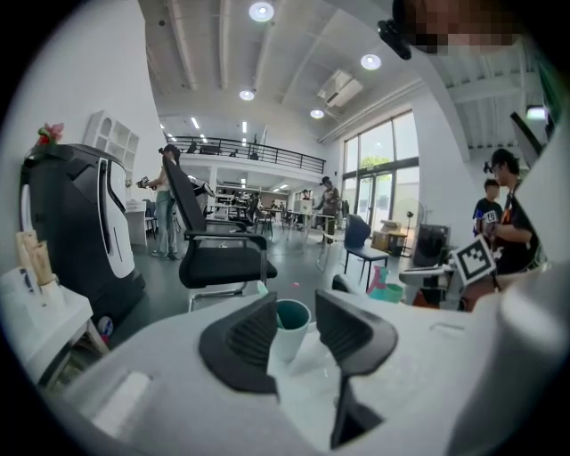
### Judge whether the spot at (407, 164) lies more than 4 ft away from the camera.
yes

### Okay, the spot at (381, 188) versus the spot at (267, 105): which one's closer to the camera?
the spot at (381, 188)

### Distance between the spot at (381, 188) and the spot at (188, 144) please
approximately 24.6 ft

### Which is at a greater distance from the camera, the spot at (313, 153) or the spot at (288, 284)?
the spot at (313, 153)

### What's the z-distance of the spot at (288, 153) from the camera?
approximately 17.4 ft

### So is the spot at (188, 144) further from the camera than 30 ft, would you say?
no

### Estimate how far the spot at (288, 153) lies from the spot at (313, 153) in the physical scene.
approximately 3.9 ft

### Q: distance between the spot at (267, 105) and the spot at (407, 164)?
approximately 17.9 ft

